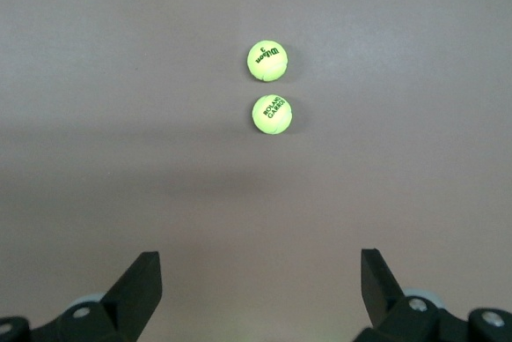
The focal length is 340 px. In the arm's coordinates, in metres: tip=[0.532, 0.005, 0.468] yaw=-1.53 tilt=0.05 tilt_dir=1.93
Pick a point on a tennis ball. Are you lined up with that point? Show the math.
Tennis ball: at (273, 110)
Going straight down, the gripper lands at: (286, 130)
Offset right in the image ≈ -0.020 m
Offset up in the image ≈ 0.041 m
Image right, in the arm's axes = (cos(yaw), sin(yaw)) = (cos(-1.53), sin(-1.53)) = (0.041, -0.999)
Image up, in the arm's axes = (-sin(yaw), cos(yaw)) = (0.999, 0.041)
Move = offset right × image right + offset up × image up = -0.020 × (0.041, -0.999) + 0.041 × (0.999, 0.041) = (0.040, 0.022) m
New position = tip + move = (0.532, 0.005) + (0.040, 0.022) = (0.572, 0.027) m
Distance to move = √(0.040² + 0.022²) = 0.046 m
Lined up (within 0.02 m)? 0.046 ≥ 0.02, so no
